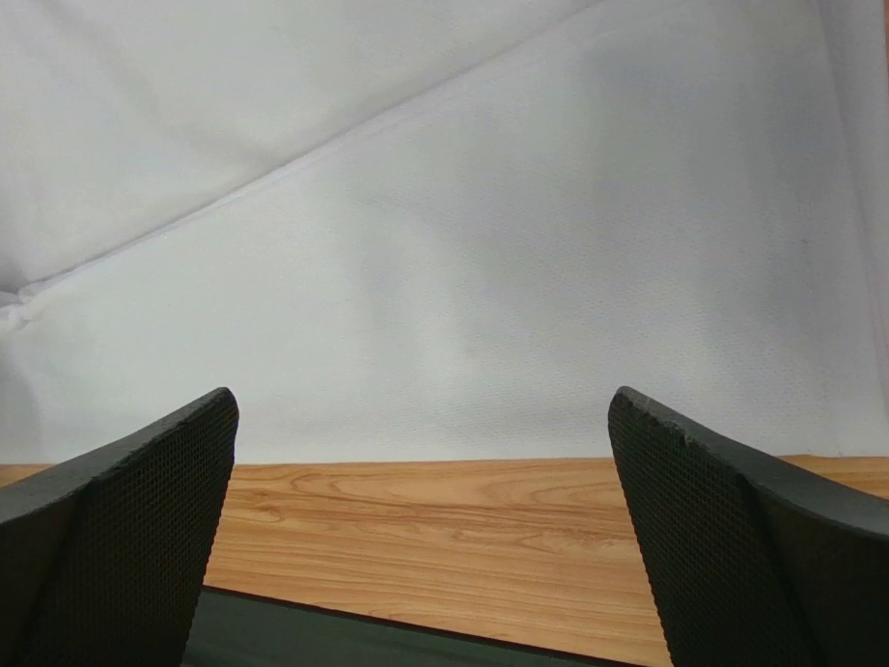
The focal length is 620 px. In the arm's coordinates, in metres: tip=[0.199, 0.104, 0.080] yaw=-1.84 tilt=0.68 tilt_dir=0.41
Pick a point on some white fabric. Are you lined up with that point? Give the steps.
White fabric: at (555, 234)
Spot straight below the gripper: (522, 301)
Error right in the image ≈ 0.010 m
Error up in the image ≈ 0.024 m
Image right, in the arm's axes = (cos(yaw), sin(yaw)) = (cos(-1.84), sin(-1.84)) = (-0.266, -0.964)
Image up, in the arm's axes = (-sin(yaw), cos(yaw)) = (0.964, -0.266)
Move = error right · image right + error up · image up = 0.010 · (-0.266, -0.964) + 0.024 · (0.964, -0.266) = (0.020, -0.016) m
Target = tip + move = (0.199, 0.104) + (0.020, -0.016) = (0.219, 0.088) m
Length of the move = √(0.020² + (-0.016)²) = 0.026 m
Lined up (within 0.02 m)? 0.026 ≥ 0.02, so no
